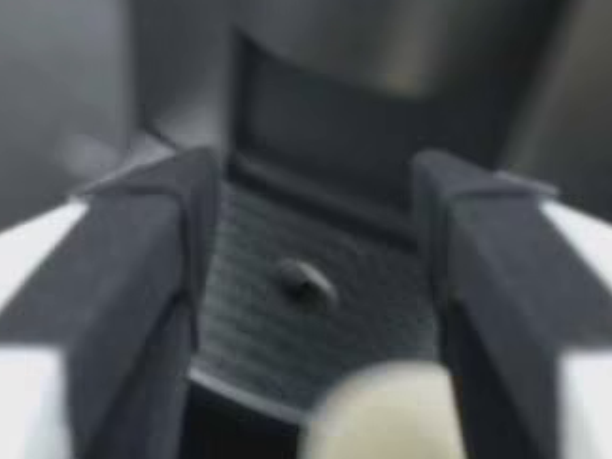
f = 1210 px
Can you tell how much farther the camera is from the surface at column 123, row 85 than from the surface at column 563, row 91 in cm?

17.3cm

Can you tell how much farther the camera is from the surface at column 106, row 123 than from the surface at column 203, row 38 in cm?

10.2cm

Can you tell how much farther the camera is from the surface at column 163, row 153 than from the surface at column 560, row 391 in cm?

45.8cm

The surface at column 267, row 87 — depth in cm?

49.3cm

Measure the surface at column 163, row 153 to the surface at column 267, row 87, straight line. Measure in cm.

6.3cm

How far apart are the surface at column 106, row 123 and the surface at column 563, row 91 in real space, point to point in cm?

24.2cm

